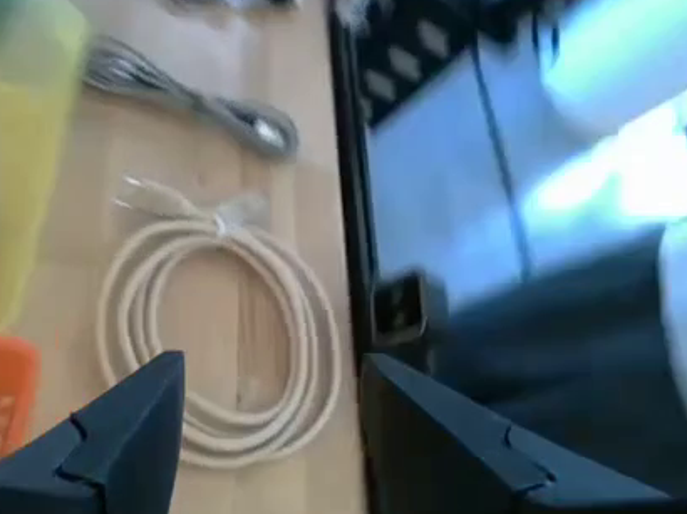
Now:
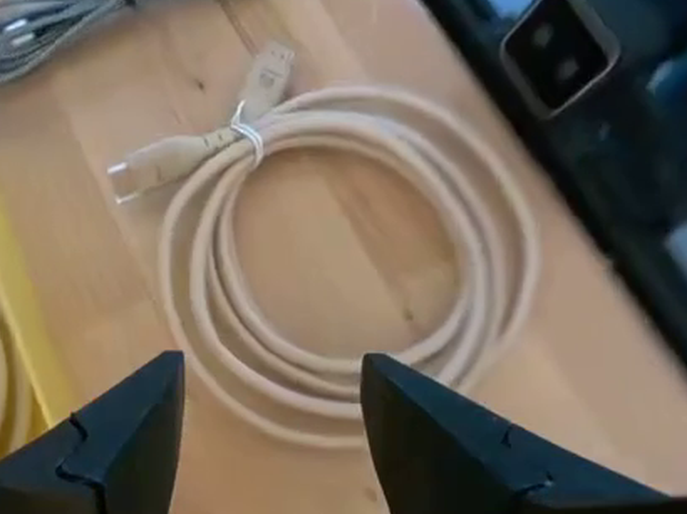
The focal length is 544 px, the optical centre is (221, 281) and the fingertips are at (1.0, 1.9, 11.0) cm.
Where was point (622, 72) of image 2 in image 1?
[425, 339]
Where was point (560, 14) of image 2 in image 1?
[411, 289]
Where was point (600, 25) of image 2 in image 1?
[425, 306]
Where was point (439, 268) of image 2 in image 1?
[273, 382]
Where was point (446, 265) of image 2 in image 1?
[279, 382]
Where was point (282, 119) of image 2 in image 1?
[240, 232]
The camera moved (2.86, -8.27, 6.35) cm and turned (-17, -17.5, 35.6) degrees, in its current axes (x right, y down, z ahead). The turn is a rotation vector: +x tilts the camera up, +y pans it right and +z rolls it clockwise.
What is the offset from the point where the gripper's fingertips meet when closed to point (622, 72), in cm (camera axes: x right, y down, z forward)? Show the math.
Same point in image 1: (425, 339)
Lens distortion: small
With the camera's turn undone = (425, 339) rotated by (17, 17.5, -35.6) degrees = (593, -42)
Parallax in y = -42 - 72 = -114 px
Pixels from centre = -42 - 281 = -323 px
Depth = (focal length * move down - pixels from centre * move ahead) / parallax = (544 * (-8.27) - (-323) * 6.35) / (-114) = (-4498.88 - (-2051.05)) / (-114) = -2447.83 / (-114) = 21.5 cm
Right of the camera: about 16.1 cm
Down from the camera: about -8.4 cm
Offset = (right, down, depth) - fingertips = (16.1, -8.4, 21.5) - (1.0, 1.9, 11.0) = (15.1, -10.3, 10.5) cm
Between the fingers? no
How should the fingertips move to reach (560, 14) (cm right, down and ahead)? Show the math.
Same point in image 1: (411, 289)
Lens distortion: small
With the camera's turn undone = (411, 289) rotated by (17, 17.5, -35.6) degrees = (544, -85)
Parallax in y = -85 - 14 = -99 px
Pixels from centre = -85 - 281 = -366 px
Depth = (focal length * move down - pixels from centre * move ahead) / parallax = (544 * (-8.27) - (-366) * 6.35) / (-99) = (-4498.88 - (-2324.1)) / (-99) = -2174.78 / (-99) = 22.0 cm
Right of the camera: about 13.9 cm
Down from the camera: about -11.0 cm
Offset = (right, down, depth) - fingertips = (13.9, -11.0, 22.0) - (1.0, 1.9, 11.0) = (12.9, -12.9, 11.0) cm
Between the fingers? no
